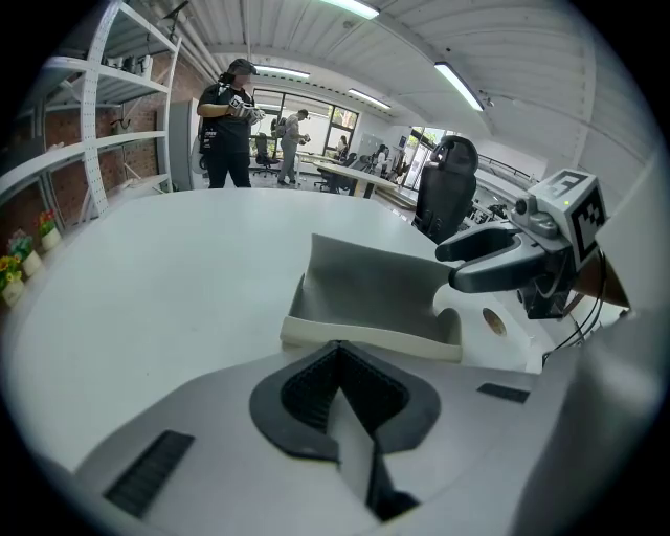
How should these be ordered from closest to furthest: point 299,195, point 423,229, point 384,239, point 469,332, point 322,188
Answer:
point 469,332
point 384,239
point 299,195
point 423,229
point 322,188

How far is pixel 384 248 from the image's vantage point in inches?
10.92

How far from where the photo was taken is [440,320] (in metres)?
0.162

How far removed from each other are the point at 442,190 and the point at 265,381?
3.037 feet

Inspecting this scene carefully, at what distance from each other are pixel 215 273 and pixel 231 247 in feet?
0.164

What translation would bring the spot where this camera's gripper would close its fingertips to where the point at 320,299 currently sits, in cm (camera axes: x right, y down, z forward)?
(-2.3, -1.9, 4.7)

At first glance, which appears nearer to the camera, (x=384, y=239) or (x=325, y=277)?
(x=325, y=277)

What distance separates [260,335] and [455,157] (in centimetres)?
93.1

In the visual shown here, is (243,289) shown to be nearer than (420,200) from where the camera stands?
Yes

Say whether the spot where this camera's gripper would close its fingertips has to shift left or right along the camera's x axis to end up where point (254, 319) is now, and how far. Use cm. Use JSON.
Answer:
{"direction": "left", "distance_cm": 7.7}

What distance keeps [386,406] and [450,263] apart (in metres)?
0.347

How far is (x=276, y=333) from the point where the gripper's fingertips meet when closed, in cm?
5.6

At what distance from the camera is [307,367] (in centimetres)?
7.8

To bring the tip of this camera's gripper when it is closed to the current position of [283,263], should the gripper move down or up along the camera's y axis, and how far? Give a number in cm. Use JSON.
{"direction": "up", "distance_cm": 5.6}

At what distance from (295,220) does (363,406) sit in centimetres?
28.1

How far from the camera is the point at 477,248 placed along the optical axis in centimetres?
17.0

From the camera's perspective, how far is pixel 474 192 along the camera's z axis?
0.468 meters

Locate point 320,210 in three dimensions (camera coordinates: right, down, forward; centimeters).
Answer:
(-3.3, -12.4, 34.3)

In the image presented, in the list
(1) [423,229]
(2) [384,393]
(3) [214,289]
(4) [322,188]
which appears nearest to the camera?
(2) [384,393]

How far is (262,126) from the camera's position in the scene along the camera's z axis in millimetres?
3420

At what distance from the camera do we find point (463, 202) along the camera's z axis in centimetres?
52.1

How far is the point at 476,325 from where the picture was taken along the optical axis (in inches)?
6.83

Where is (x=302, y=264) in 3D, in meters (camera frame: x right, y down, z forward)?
(-0.042, -0.002, 0.193)

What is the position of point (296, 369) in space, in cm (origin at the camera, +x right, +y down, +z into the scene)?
(-2.1, 5.7, 7.6)

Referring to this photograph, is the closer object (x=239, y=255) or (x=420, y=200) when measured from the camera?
(x=239, y=255)

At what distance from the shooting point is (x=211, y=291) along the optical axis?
12.9 centimetres

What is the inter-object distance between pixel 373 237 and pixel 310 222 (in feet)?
0.412
